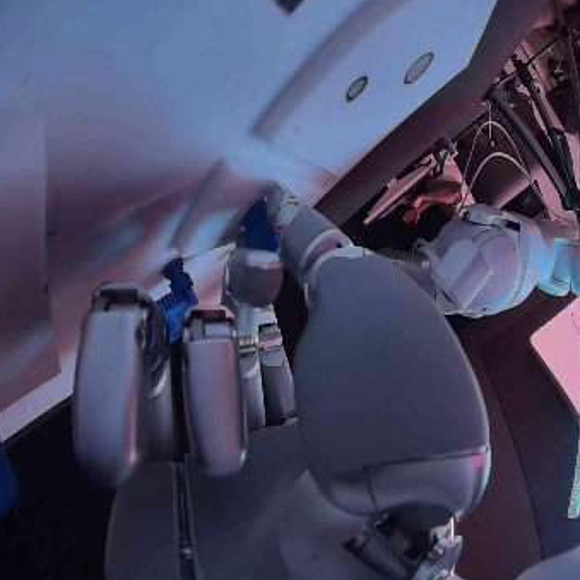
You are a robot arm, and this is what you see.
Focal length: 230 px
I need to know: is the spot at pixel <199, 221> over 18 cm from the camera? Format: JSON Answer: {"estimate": false}
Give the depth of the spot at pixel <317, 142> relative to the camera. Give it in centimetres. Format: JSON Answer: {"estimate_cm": 11.0}
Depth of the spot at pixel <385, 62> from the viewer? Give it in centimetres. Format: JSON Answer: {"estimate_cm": 7.7}
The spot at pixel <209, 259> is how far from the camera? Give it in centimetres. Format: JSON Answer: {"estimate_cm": 16.6}
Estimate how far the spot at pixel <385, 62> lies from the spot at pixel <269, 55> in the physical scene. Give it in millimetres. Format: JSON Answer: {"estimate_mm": 57}
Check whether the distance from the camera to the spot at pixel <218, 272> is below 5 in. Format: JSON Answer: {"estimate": false}
